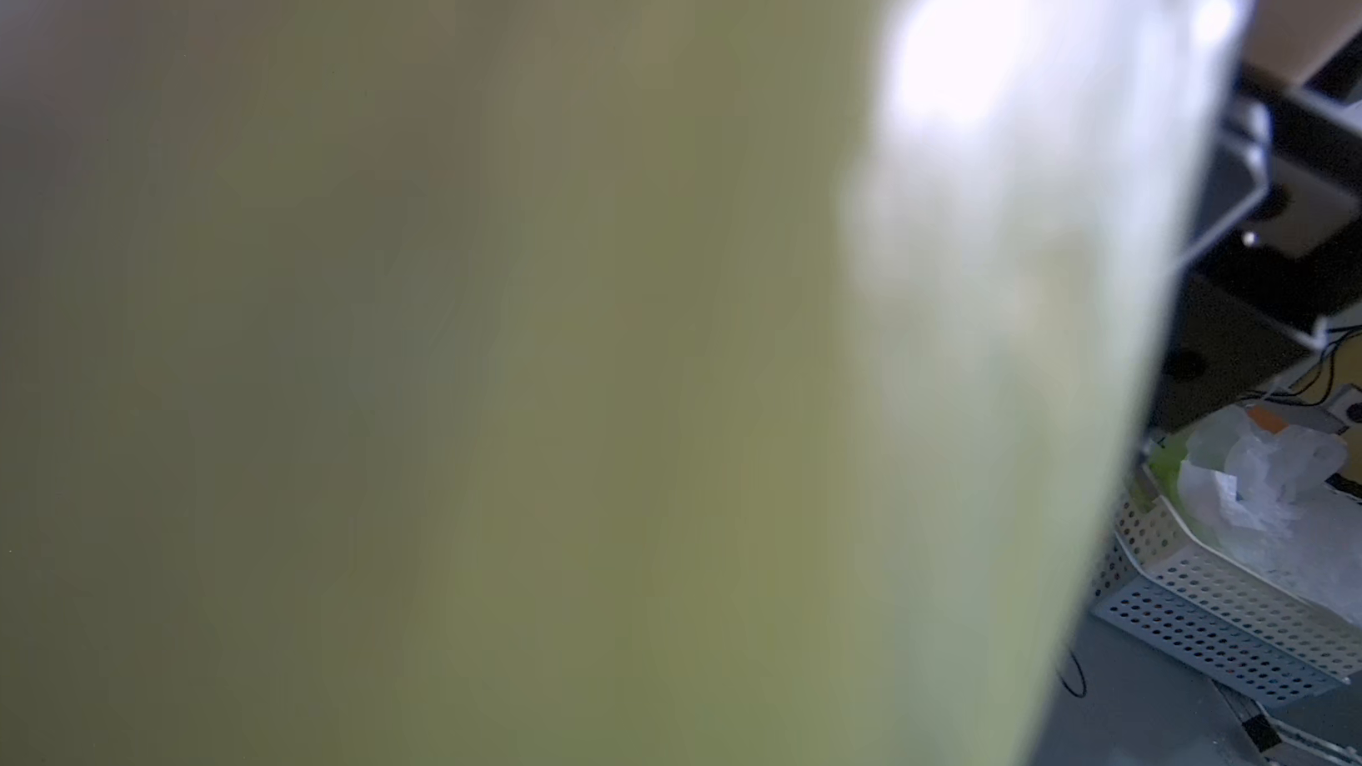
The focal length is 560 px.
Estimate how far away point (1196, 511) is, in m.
0.622
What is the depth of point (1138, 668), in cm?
64.9
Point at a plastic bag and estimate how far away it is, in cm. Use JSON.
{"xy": [1259, 502], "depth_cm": 62.2}
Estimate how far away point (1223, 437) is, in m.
0.663
